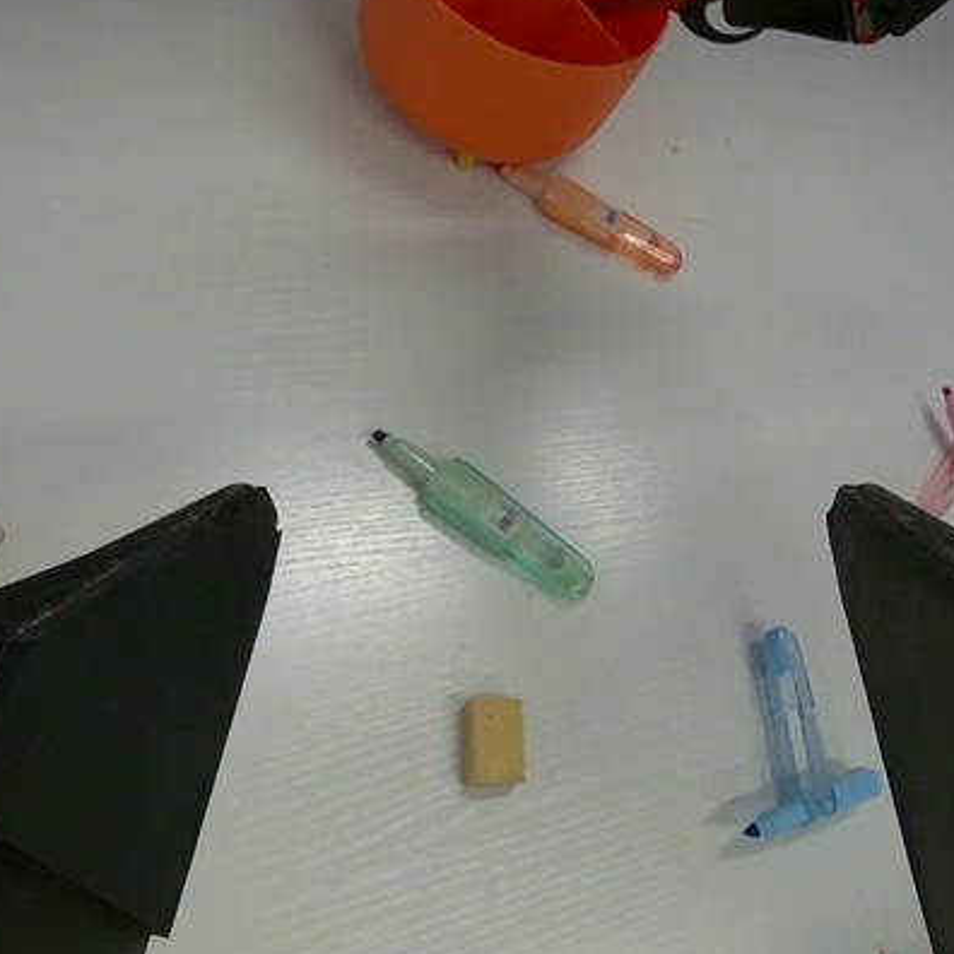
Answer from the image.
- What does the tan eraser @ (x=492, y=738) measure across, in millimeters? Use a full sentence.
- Side to side, the width of the tan eraser @ (x=492, y=738) is about 25 millimeters.
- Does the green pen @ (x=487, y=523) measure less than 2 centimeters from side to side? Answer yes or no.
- No.
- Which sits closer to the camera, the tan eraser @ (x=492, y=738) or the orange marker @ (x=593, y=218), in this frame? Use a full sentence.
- Of the orange marker @ (x=593, y=218) and the tan eraser @ (x=492, y=738), the one nearer the lens is the tan eraser.
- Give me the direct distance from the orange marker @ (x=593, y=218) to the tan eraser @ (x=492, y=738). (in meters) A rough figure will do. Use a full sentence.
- The direct distance between the orange marker @ (x=593, y=218) and the tan eraser @ (x=492, y=738) works out to 0.27 meters.
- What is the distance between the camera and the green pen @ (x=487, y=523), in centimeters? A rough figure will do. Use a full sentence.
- Seen from the camera, the green pen @ (x=487, y=523) lies at a depth of 41 centimeters.
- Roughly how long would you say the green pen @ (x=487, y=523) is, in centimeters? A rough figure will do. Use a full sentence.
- In real life, the green pen @ (x=487, y=523) is about 11 centimeters long.
